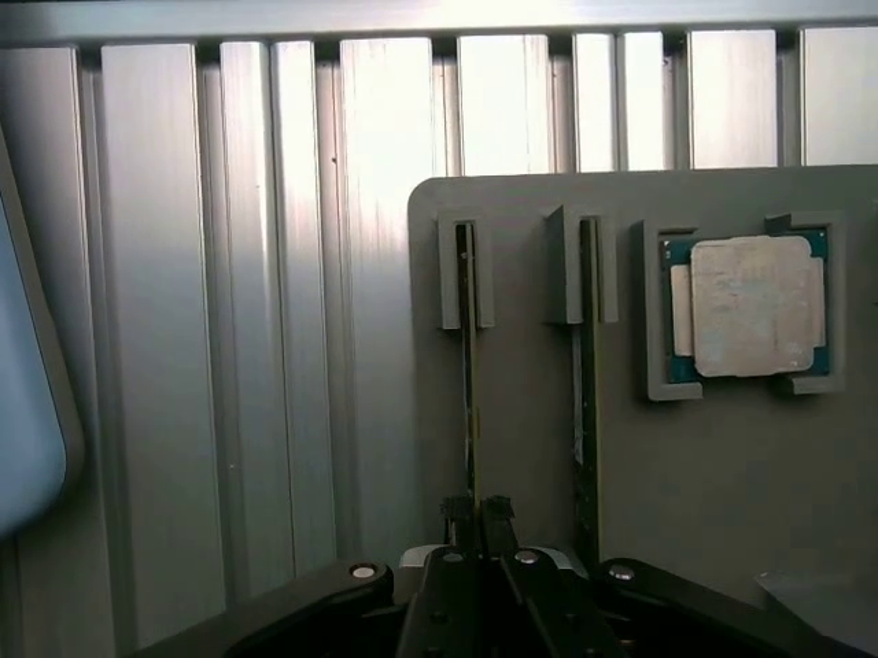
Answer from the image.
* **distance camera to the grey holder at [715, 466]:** 18.3 centimeters
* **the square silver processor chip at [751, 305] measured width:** 4.9 centimeters
